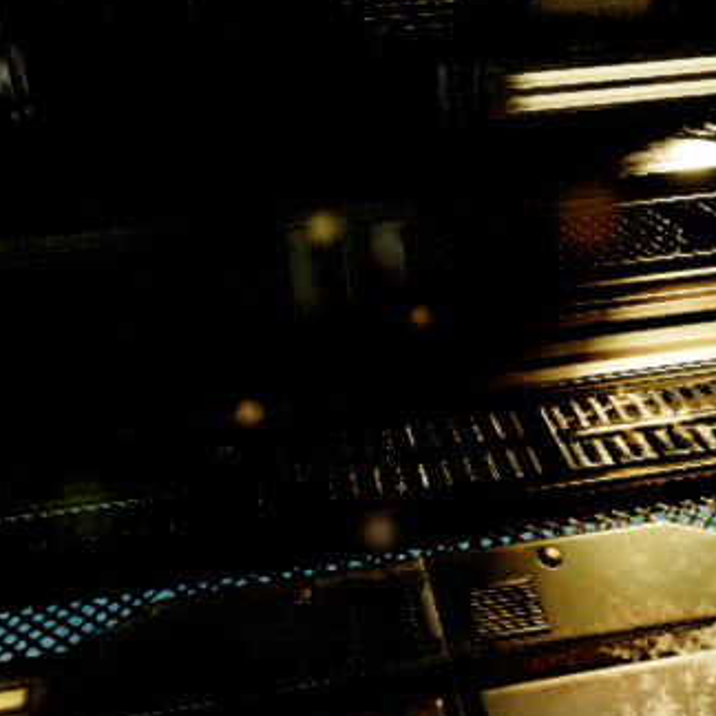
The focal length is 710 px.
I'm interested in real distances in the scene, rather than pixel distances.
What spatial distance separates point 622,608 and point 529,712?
41 centimetres

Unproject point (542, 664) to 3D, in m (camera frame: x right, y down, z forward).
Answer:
(0.50, 0.83, 1.93)

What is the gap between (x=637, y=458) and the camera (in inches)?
97.7

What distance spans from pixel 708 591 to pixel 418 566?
83 centimetres

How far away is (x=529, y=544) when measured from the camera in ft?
7.15

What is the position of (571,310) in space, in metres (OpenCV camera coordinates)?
(0.96, -0.21, 3.21)

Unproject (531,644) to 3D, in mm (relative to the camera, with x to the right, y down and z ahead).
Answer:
(470, 778, 1925)

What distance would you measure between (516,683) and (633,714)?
0.29 m

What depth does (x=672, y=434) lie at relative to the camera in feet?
8.55

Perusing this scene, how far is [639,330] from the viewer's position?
3.10 m

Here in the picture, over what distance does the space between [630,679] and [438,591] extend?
21.6 inches

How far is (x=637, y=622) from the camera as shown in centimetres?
197

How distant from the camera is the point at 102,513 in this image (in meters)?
2.38

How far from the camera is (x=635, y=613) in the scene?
78.4 inches

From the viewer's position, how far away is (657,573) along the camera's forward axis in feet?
6.85

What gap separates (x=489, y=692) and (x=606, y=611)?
41cm

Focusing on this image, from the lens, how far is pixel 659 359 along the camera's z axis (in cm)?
294
